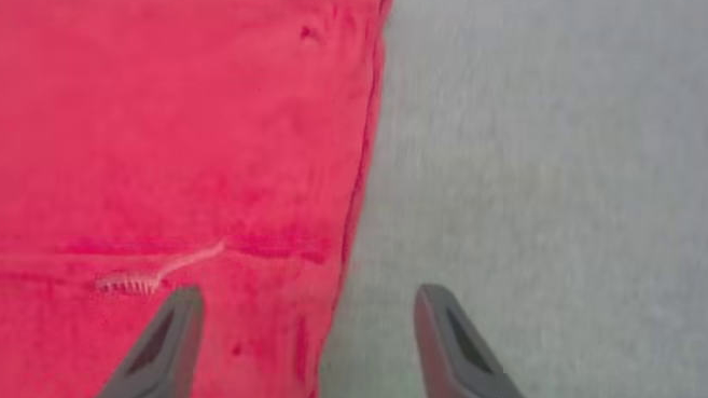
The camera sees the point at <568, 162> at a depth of 22.0 cm.
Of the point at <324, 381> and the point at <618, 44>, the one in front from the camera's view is the point at <324, 381>.
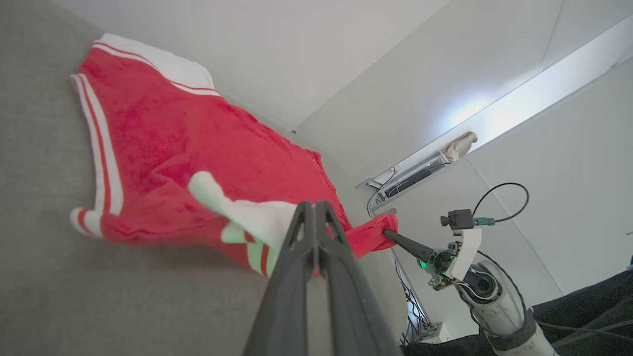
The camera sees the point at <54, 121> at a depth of 18.9 cm.
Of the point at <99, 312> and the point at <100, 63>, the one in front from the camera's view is the point at <99, 312>.
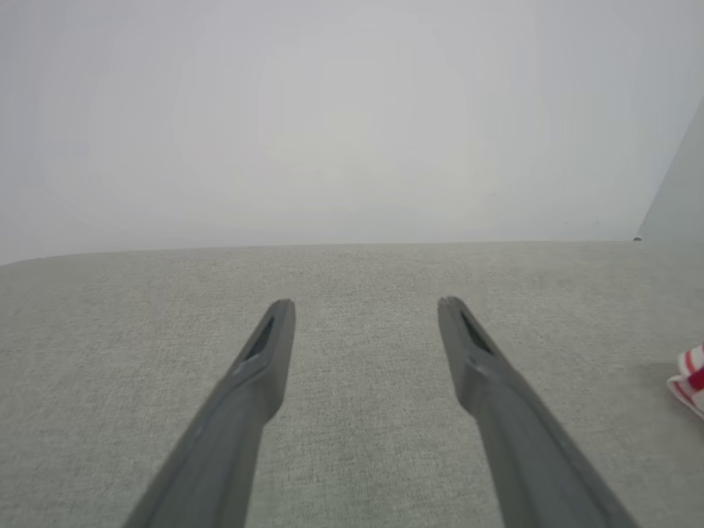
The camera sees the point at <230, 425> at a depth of 6.8 cm.
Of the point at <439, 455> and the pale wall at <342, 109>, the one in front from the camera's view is the point at <439, 455>.
